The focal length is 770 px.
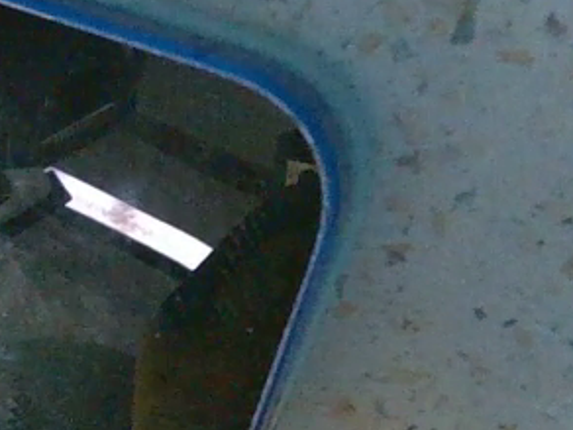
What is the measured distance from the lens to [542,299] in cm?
8.6

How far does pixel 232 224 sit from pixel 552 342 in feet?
0.122

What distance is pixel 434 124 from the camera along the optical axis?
8.3cm

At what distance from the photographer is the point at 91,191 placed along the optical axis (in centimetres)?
8.4

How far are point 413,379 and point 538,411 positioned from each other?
0.014 meters

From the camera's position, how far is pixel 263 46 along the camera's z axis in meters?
0.083

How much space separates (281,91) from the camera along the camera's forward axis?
0.080 m

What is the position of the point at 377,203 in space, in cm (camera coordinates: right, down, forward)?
(1.0, -0.1, 8.6)

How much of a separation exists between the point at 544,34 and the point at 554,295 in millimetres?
27

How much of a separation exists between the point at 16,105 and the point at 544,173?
0.183ft

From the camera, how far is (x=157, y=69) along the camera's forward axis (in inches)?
3.11

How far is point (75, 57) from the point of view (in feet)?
0.261

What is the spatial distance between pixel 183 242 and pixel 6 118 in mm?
24

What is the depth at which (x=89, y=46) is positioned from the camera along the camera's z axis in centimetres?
7.9

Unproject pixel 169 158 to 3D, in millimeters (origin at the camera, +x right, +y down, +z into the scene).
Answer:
(-12, -6, 81)

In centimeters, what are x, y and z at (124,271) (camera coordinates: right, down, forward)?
(-1.8, 0.6, 8.6)

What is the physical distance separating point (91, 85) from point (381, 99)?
0.099 feet

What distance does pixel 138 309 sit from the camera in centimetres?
8.7
